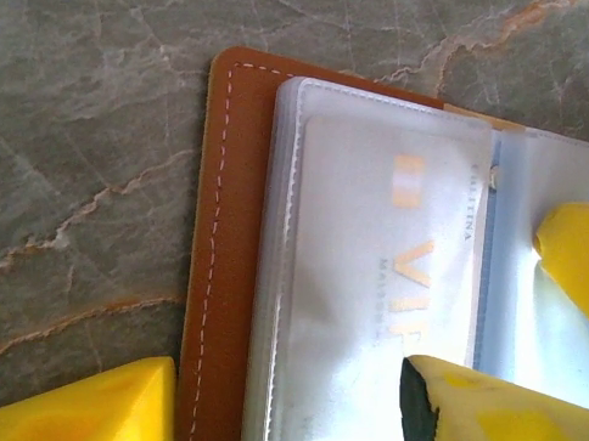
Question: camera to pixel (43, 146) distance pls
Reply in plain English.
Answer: Pixel (43, 146) sits 8.1 cm from the camera.

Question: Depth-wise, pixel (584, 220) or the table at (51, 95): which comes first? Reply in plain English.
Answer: Between the table at (51, 95) and pixel (584, 220), the nearer to the camera turns out to be the table at (51, 95).

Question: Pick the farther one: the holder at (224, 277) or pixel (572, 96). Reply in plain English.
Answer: In this photo, of the holder at (224, 277) and pixel (572, 96), the more distant one is pixel (572, 96).

